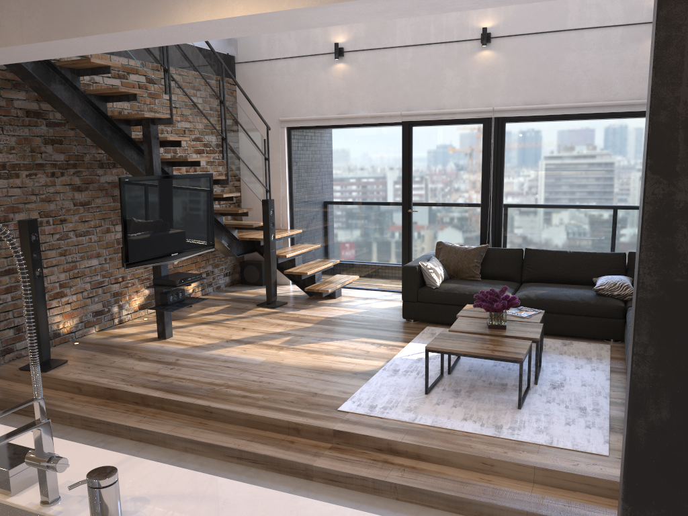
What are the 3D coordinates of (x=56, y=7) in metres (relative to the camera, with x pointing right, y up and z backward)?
(-1.39, 1.25, -2.87)

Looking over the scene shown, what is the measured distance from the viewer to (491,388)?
4241mm

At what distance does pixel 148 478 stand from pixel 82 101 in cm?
407

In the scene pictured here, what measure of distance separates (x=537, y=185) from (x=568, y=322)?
1.81 meters

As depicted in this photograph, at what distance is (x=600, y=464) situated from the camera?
3180 millimetres

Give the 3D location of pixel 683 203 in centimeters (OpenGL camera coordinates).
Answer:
(43, 8, -76)

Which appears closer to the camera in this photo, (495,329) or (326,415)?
(326,415)

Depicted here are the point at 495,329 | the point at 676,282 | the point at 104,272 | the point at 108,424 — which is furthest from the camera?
the point at 104,272

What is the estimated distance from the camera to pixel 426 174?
6975mm

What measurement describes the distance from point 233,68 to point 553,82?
3930 millimetres

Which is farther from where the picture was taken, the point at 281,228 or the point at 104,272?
the point at 281,228

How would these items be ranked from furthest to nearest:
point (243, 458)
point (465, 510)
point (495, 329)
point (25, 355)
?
1. point (25, 355)
2. point (495, 329)
3. point (243, 458)
4. point (465, 510)

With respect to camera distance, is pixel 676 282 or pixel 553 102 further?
pixel 553 102

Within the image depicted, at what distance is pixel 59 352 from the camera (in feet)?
17.1

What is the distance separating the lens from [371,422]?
12.3ft

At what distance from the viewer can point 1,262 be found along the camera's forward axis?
486 centimetres

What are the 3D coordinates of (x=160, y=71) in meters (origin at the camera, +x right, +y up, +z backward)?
(-1.55, 1.66, -5.05)

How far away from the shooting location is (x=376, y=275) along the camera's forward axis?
7.43m

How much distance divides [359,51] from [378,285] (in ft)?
9.19

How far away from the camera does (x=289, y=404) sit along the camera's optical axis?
4035 mm

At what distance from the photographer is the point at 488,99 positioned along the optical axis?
647 cm

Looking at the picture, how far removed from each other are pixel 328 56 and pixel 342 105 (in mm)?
603

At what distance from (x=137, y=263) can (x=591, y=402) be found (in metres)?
3.63
